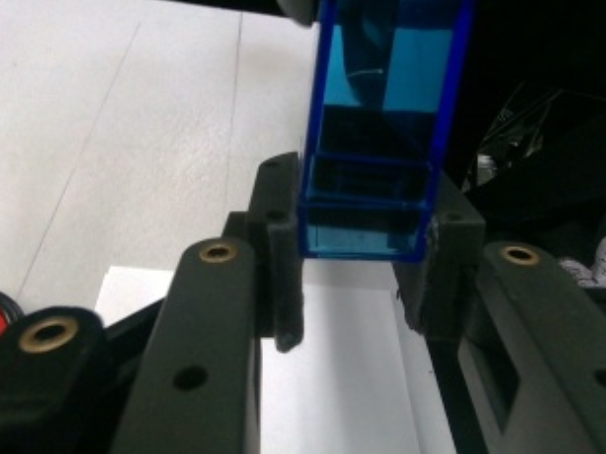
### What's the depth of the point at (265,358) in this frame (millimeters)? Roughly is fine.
202 mm.

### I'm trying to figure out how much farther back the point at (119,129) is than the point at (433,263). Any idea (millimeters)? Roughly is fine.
212 mm.

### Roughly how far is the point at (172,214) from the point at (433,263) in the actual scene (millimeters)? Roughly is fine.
198 mm.

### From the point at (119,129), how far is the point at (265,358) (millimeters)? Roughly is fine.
192 mm.

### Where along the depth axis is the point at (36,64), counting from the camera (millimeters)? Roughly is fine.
330 mm.

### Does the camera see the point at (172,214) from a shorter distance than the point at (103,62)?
Yes.

